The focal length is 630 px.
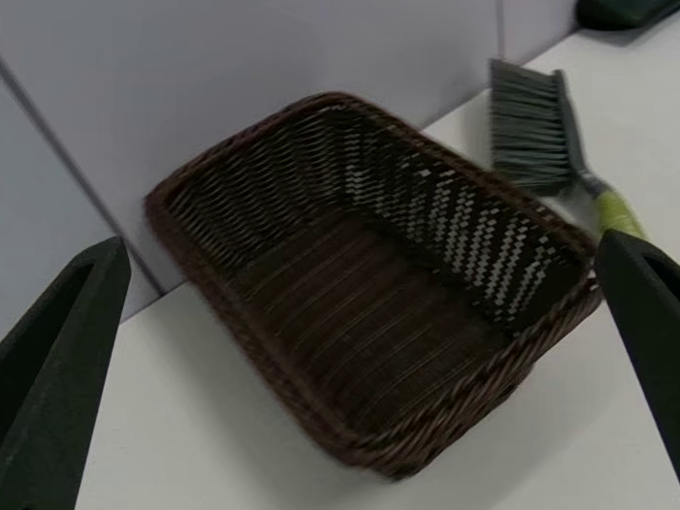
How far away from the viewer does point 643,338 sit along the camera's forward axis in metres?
0.11

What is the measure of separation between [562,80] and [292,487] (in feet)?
1.47

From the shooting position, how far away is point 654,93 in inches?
23.01

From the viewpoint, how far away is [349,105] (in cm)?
52.4

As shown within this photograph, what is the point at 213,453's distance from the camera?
1.473ft

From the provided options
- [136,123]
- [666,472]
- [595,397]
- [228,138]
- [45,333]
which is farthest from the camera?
[228,138]

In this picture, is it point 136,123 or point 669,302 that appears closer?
point 669,302

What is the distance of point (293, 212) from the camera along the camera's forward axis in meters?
0.57

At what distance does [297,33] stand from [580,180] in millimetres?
259

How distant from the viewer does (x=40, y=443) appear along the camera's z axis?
78 mm

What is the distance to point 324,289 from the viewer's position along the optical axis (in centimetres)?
51.7

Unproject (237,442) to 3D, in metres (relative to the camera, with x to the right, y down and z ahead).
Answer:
(-0.075, 0.137, 0.449)

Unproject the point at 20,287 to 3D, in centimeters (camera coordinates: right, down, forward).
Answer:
(-25.4, 2.6, 48.9)

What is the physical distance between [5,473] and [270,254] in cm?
49.3

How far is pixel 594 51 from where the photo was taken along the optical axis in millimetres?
650

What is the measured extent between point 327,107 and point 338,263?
13.3 centimetres

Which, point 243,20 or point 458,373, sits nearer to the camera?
point 458,373

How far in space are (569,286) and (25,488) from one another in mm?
363

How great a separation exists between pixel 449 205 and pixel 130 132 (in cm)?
24.5

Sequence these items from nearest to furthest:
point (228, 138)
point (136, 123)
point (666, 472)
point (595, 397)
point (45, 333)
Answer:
1. point (45, 333)
2. point (666, 472)
3. point (595, 397)
4. point (136, 123)
5. point (228, 138)

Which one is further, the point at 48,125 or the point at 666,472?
the point at 48,125

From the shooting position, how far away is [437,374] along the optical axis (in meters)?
0.44

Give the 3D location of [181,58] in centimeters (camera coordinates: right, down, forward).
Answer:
(-11.8, -14.5, 46.7)
